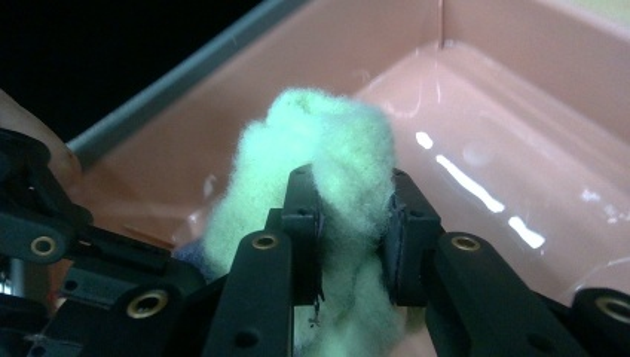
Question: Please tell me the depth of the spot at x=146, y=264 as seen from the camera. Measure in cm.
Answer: About 8.3cm

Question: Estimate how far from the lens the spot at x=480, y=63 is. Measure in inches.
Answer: About 8.0in

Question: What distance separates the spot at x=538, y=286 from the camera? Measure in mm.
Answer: About 146mm

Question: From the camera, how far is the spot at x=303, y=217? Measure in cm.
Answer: About 7.2cm

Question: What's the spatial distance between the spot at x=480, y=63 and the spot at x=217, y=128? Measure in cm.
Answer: About 16.8cm

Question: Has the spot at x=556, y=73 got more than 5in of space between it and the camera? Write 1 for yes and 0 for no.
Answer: 1

